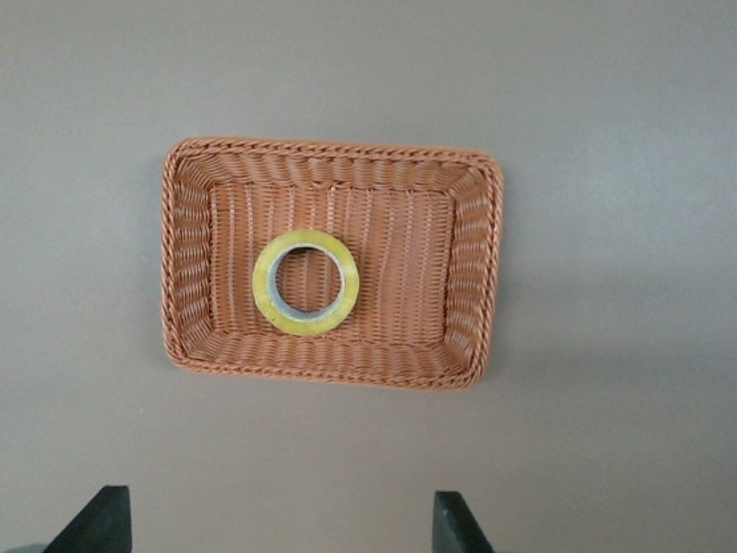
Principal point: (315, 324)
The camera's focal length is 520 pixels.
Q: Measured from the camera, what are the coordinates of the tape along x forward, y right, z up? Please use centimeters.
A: (54.4, -2.2, 0.3)
